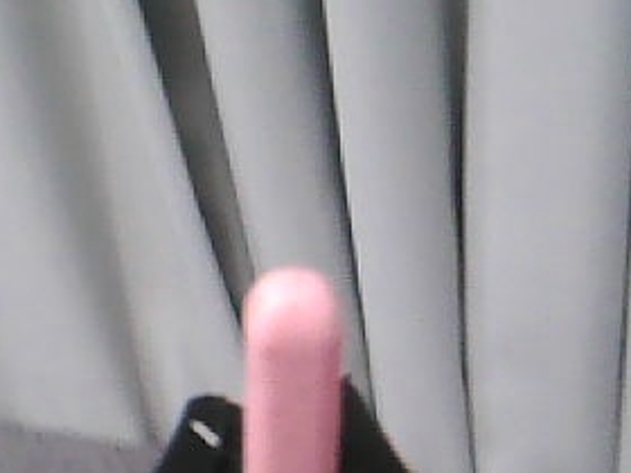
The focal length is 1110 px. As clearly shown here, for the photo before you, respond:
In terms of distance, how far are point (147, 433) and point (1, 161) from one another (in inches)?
7.42

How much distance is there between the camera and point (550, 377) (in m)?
0.569

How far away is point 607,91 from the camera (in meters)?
0.494

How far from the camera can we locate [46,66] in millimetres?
577

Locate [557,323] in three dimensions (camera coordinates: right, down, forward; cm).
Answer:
(11.8, 4.2, 55.4)

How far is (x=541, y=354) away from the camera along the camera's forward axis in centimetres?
56.5

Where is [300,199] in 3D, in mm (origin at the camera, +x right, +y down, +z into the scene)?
(-7, -19, 556)

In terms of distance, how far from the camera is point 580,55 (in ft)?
1.600

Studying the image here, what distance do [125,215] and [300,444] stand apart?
0.543 metres

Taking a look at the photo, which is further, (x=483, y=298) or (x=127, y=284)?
(x=127, y=284)

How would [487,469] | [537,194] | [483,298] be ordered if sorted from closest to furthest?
[537,194] → [483,298] → [487,469]

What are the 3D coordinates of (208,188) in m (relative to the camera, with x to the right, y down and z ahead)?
(-0.055, -0.025, 0.567)

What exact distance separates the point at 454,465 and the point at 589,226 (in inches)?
6.45

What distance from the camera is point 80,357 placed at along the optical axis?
651 mm

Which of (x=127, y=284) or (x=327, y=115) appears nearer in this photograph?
(x=327, y=115)

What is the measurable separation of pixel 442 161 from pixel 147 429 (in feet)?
0.842

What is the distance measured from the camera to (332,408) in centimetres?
8.9

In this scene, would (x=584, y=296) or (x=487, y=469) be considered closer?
(x=584, y=296)

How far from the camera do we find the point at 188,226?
566mm

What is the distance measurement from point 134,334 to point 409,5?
10.62 inches

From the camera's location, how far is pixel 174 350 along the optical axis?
2.125 ft

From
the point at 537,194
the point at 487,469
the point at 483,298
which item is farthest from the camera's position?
the point at 487,469

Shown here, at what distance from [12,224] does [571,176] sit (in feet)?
1.001
